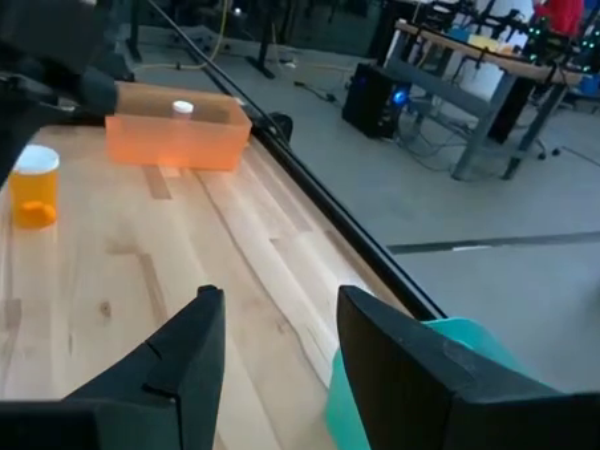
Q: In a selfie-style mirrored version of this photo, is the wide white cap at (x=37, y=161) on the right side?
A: yes
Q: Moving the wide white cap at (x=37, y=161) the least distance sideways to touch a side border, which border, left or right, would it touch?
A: left
